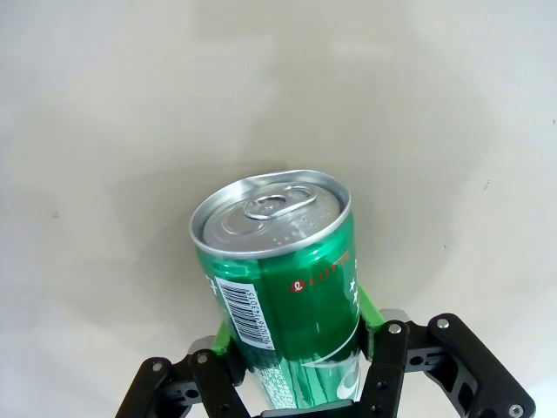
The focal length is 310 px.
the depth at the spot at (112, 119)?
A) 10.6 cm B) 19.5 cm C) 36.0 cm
A
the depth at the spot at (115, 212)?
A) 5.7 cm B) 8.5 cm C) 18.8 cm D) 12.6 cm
D
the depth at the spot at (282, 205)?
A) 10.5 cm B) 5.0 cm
A
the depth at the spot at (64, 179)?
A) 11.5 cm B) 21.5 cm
A
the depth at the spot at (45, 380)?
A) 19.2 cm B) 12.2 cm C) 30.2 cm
A
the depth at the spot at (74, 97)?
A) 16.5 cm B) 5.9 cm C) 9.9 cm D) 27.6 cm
C
